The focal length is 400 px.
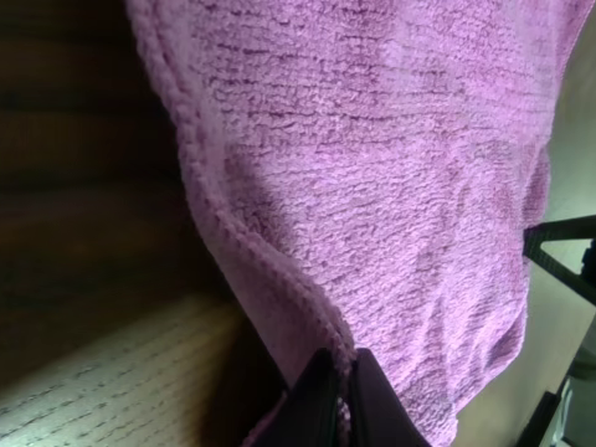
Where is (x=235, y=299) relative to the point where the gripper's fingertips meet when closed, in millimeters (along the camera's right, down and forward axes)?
(-26, -13, 19)

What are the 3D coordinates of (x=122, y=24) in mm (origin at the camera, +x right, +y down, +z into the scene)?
(-33, -38, 81)

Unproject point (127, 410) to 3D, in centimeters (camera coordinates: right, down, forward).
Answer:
(-4.0, 4.4, 9.8)

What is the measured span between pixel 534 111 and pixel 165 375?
0.251 m

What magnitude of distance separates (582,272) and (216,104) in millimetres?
270

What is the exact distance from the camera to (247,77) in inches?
3.92

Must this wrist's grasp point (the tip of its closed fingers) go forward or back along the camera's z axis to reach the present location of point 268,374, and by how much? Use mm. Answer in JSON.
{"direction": "forward", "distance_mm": 35}

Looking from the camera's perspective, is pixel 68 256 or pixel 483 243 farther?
pixel 483 243

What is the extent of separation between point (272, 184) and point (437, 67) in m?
0.090

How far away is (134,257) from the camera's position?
9.2 centimetres

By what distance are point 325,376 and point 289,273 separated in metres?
0.026

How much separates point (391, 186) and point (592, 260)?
19.4cm

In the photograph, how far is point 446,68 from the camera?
0.516 feet

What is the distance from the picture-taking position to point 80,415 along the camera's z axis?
3.59 inches

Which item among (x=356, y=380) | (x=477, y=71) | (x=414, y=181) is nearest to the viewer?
(x=356, y=380)

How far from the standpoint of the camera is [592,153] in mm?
410

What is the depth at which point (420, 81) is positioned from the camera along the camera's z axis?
146mm

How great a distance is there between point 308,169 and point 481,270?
147 millimetres

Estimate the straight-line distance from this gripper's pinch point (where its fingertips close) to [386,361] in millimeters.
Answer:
78

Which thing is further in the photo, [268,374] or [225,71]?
[268,374]

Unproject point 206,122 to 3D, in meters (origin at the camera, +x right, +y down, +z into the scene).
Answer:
(-0.020, -0.023, 0.093)

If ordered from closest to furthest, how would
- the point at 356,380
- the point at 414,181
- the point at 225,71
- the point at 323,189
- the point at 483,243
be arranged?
1. the point at 356,380
2. the point at 225,71
3. the point at 323,189
4. the point at 414,181
5. the point at 483,243

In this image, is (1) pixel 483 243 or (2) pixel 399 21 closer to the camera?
(2) pixel 399 21

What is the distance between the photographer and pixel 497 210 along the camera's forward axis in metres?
0.221

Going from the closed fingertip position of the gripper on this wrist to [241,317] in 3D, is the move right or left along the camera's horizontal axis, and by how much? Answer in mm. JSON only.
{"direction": "left", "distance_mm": 25}

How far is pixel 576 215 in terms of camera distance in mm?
415

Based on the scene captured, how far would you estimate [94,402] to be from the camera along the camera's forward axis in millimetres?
93
